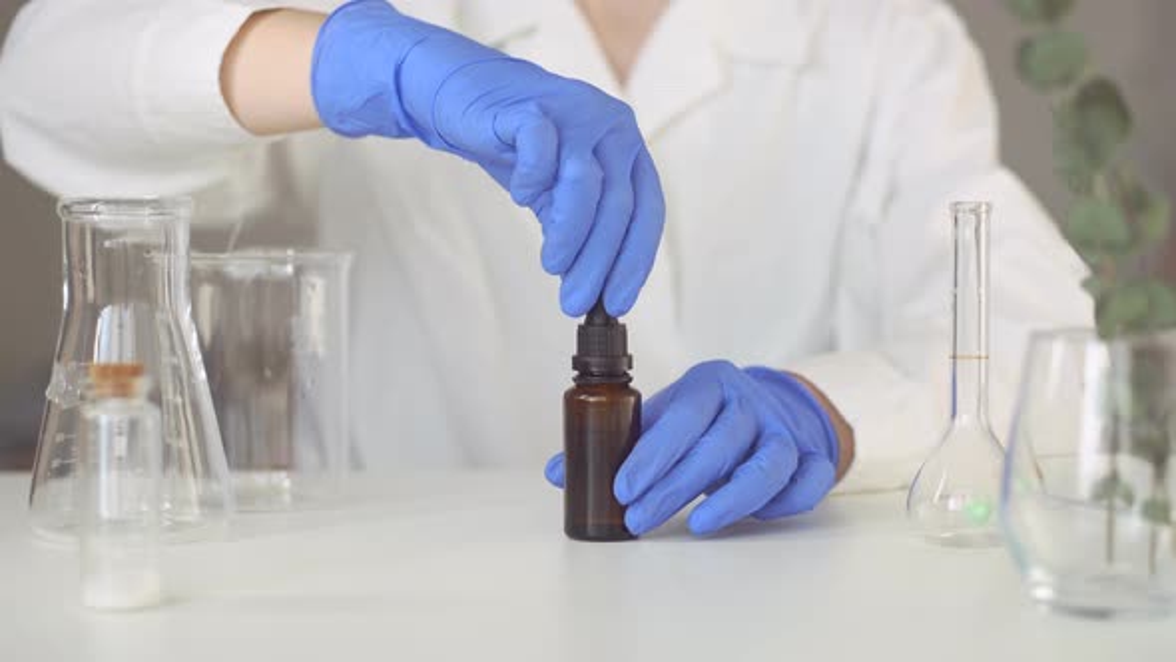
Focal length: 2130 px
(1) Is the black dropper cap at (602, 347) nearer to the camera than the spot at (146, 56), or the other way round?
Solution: The black dropper cap at (602, 347)
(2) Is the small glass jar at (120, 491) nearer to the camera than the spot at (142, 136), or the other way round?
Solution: The small glass jar at (120, 491)
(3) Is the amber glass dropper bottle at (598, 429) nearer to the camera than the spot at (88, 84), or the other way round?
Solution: The amber glass dropper bottle at (598, 429)
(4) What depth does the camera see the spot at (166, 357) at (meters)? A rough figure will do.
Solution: 0.89 m
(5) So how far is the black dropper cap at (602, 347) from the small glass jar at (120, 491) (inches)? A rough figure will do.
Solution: 8 in
